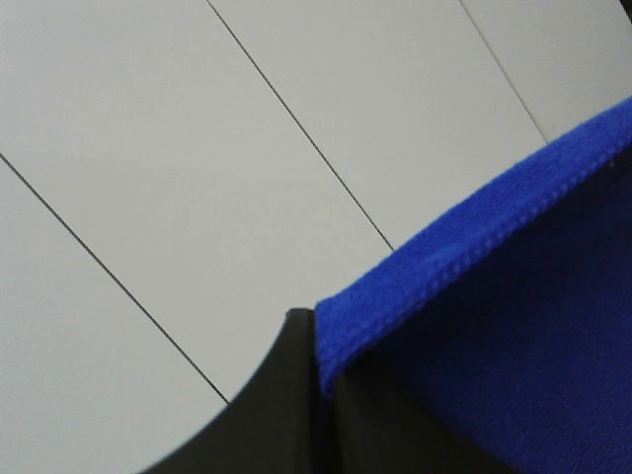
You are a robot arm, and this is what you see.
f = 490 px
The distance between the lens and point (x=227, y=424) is 7.1 centimetres.
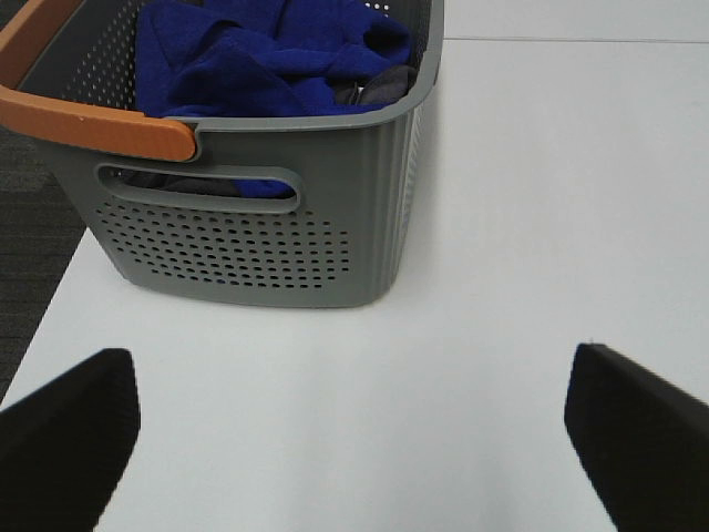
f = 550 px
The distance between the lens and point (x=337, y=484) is 34.5 centimetres.
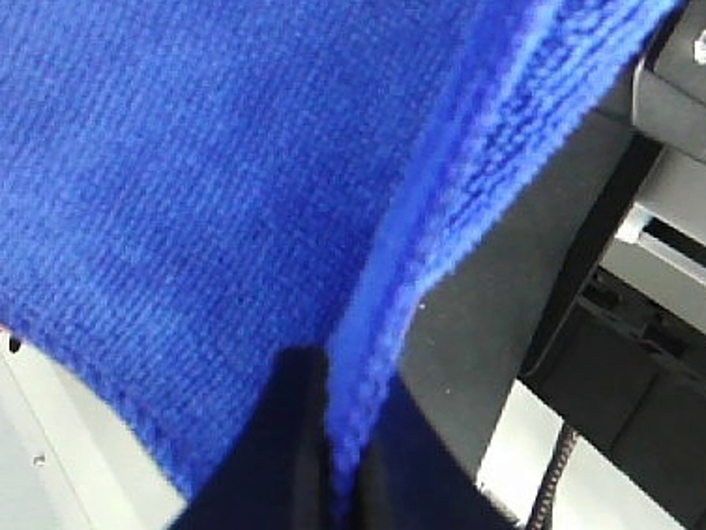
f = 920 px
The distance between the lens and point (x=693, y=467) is 28.4 centimetres.
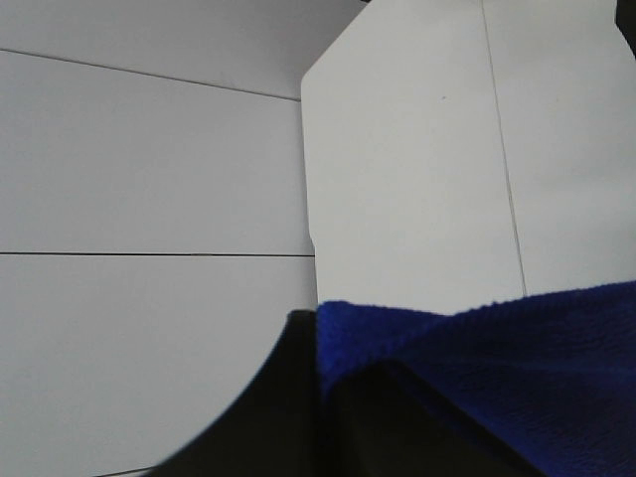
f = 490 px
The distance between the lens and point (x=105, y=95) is 107.6 centimetres.
